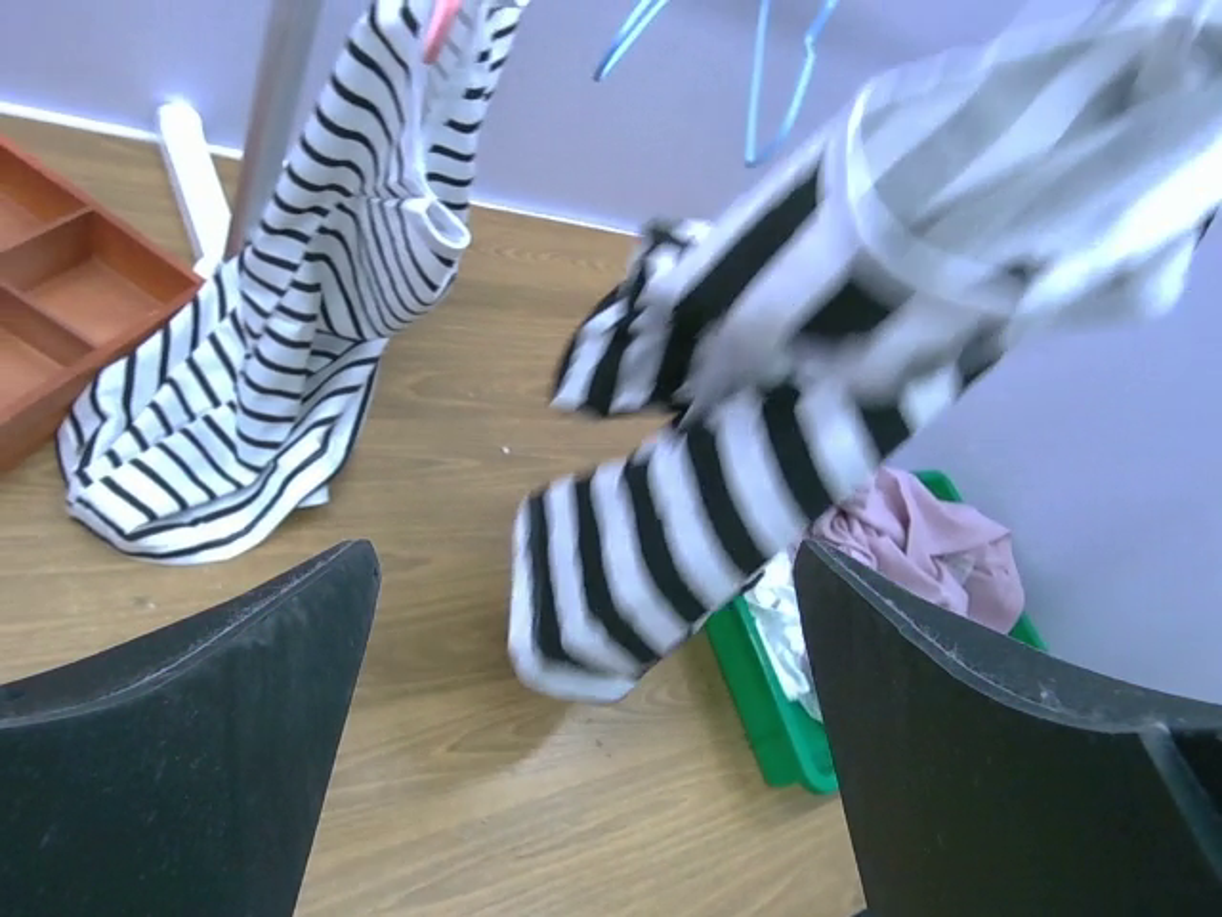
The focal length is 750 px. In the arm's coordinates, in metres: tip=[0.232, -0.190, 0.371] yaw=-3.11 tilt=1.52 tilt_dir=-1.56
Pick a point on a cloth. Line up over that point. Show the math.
Cloth: pixel (1007, 190)
Where the gripper would land: (281, 850)
Offset right in the picture ≈ 0.121 m
Offset up in the picture ≈ 0.142 m
Picture right, in the arm's axes = (cos(yaw), sin(yaw)) = (cos(-3.11), sin(-3.11)) = (-1.000, -0.032)
Picture up, in the arm's axes = (-sin(yaw), cos(yaw)) = (0.032, -1.000)
Move = offset right × picture right + offset up × picture up = 0.121 × (-1.000, -0.032) + 0.142 × (0.032, -1.000) = (-0.116, -0.146) m
Goal = tip + move = (0.232, -0.190) + (-0.116, -0.146) = (0.116, -0.336) m
Length of the move = √((-0.116)² + (-0.146)²) = 0.186 m
Lined up before the move (within 0.02 m)? 0.186 ≥ 0.02, so no
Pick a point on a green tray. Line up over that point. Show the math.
Green tray: pixel (787, 736)
Where the gripper would land: (281, 850)
Offset right in the picture ≈ 0.314 m
Offset up in the picture ≈ 0.091 m
Picture right, in the arm's axes = (cos(yaw), sin(yaw)) = (cos(-3.11), sin(-3.11)) = (-1.000, -0.032)
Picture up, in the arm's axes = (-sin(yaw), cos(yaw)) = (0.032, -1.000)
Move = offset right × picture right + offset up × picture up = 0.314 × (-1.000, -0.032) + 0.091 × (0.032, -1.000) = (-0.311, -0.101) m
Goal = tip + move = (0.232, -0.190) + (-0.311, -0.101) = (-0.079, -0.291) m
Length of the move = √((-0.311)² + (-0.101)²) = 0.327 m
Lined up before the move (within 0.02 m)? 0.327 ≥ 0.02, so no
